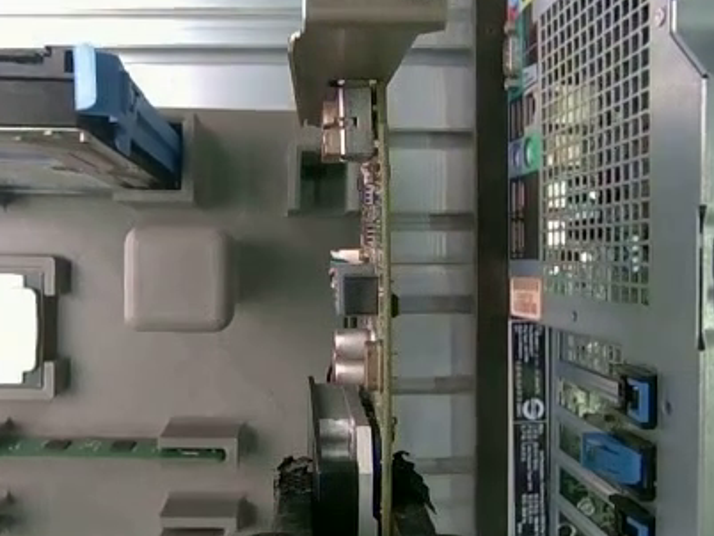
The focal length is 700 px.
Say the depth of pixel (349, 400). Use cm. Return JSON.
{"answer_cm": 14.5}
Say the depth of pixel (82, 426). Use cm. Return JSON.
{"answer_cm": 32.0}
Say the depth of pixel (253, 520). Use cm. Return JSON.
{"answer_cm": 32.7}
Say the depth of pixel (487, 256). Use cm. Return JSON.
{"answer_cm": 32.7}
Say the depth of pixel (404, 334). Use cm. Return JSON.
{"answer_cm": 34.1}
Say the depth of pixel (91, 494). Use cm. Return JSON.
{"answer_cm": 32.0}
